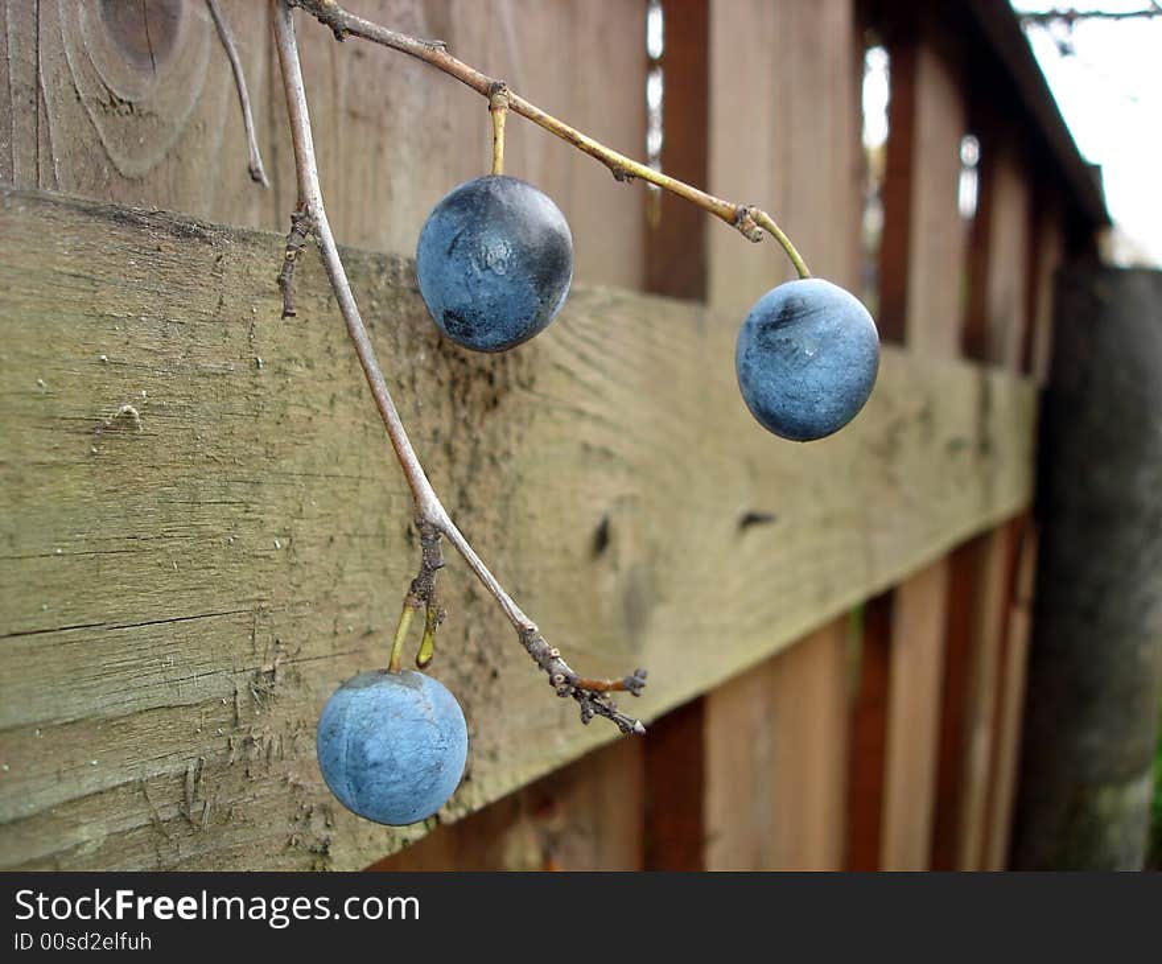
(1) Give me the depth of the thin twig seen at 292,255. Give it in mm.
Solution: 132
(2) Depth-wise, the round fruit seen at 494,263 or the spot at 297,337: which comes first?
Solution: round fruit seen at 494,263
(3) Camera-to-berry stem seen at 498,124 range, in mm?
Solution: 126
(4) Which is the more faraway one, the spot at 536,584 or the spot at 70,1?
Solution: spot at 536,584
